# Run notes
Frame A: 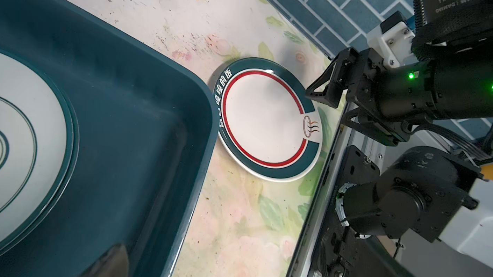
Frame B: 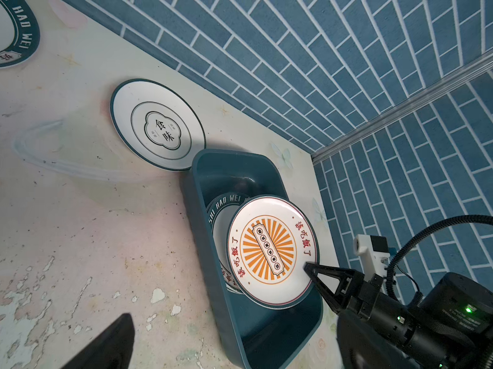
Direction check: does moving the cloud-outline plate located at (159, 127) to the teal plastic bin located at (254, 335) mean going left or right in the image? right
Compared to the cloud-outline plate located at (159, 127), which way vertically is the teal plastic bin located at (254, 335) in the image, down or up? down
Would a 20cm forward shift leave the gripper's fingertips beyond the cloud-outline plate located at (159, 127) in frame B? no
